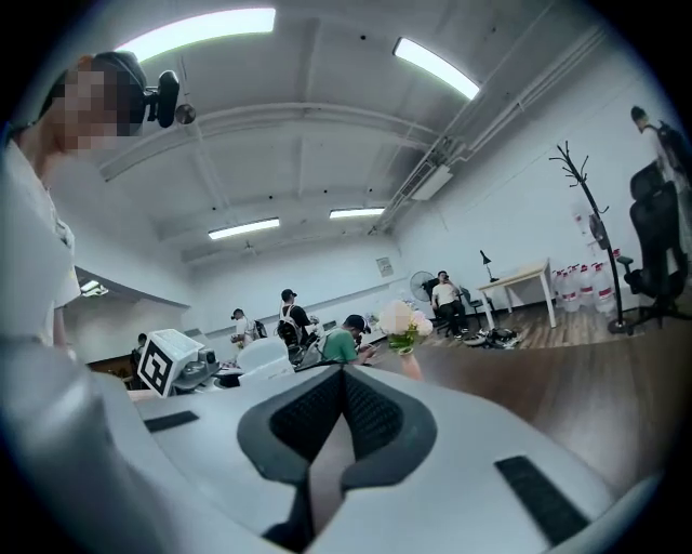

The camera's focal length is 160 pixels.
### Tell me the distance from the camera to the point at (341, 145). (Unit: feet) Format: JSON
{"result_ft": 7}

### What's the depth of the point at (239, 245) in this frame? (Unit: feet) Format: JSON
{"result_ft": 10}

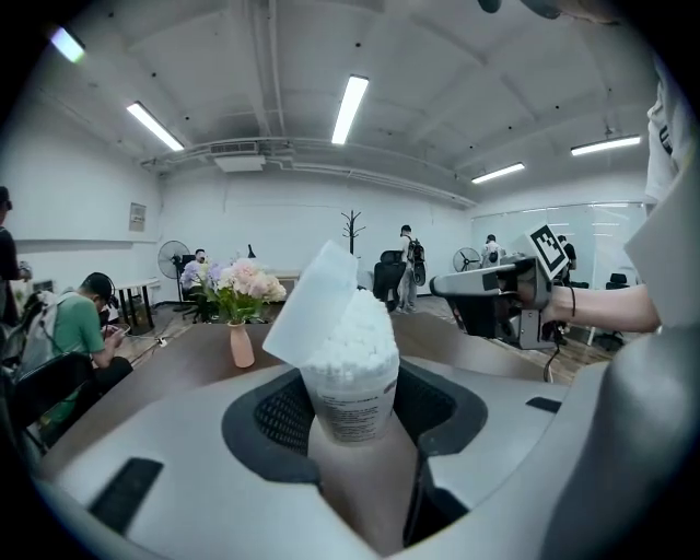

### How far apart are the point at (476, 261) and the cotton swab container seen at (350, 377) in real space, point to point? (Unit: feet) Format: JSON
{"result_ft": 16}

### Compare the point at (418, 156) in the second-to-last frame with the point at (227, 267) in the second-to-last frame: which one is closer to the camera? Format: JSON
{"result": "point at (418, 156) in the second-to-last frame"}

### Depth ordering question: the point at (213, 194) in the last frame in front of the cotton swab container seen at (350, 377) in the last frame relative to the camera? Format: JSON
{"result": false}

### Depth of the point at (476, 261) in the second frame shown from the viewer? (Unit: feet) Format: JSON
{"result_ft": 12}

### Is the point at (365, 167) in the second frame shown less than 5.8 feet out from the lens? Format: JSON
{"result": false}

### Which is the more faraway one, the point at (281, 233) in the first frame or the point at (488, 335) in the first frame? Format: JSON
{"result": "point at (281, 233) in the first frame"}

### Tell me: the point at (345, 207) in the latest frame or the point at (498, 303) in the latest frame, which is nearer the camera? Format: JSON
{"result": "point at (498, 303) in the latest frame"}

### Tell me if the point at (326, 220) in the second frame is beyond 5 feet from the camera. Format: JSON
{"result": true}

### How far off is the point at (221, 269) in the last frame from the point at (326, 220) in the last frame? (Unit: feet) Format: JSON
{"result_ft": 10}

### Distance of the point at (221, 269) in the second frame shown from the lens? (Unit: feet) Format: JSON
{"result_ft": 1}

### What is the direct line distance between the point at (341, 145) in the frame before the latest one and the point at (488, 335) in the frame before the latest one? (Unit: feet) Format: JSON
{"result_ft": 11}

